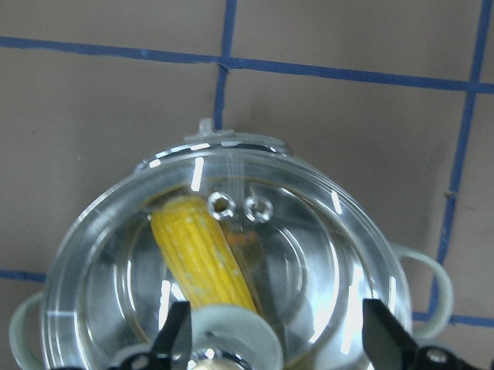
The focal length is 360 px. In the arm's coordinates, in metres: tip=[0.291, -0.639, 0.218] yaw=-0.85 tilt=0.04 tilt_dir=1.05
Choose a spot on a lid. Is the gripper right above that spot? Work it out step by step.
Lid: pixel (311, 254)
Going straight down, the gripper lands at: (265, 244)
Gap right in the picture ≈ 0.036 m
Gap up in the picture ≈ -0.008 m
Picture right, in the arm's axes = (cos(yaw), sin(yaw)) = (cos(-0.85), sin(-0.85)) = (0.660, -0.751)
Picture up, in the arm's axes = (-sin(yaw), cos(yaw)) = (0.751, 0.660)
Move = gap right × picture right + gap up × picture up = 0.036 × (0.660, -0.751) + (-0.008) × (0.751, 0.660) = (0.018, -0.032) m
Goal = tip + move = (0.291, -0.639) + (0.018, -0.032) = (0.309, -0.671) m
Distance to move = √(0.018² + (-0.032)²) = 0.037 m
Lined up (within 0.02 m)? 0.037 ≥ 0.02, so no
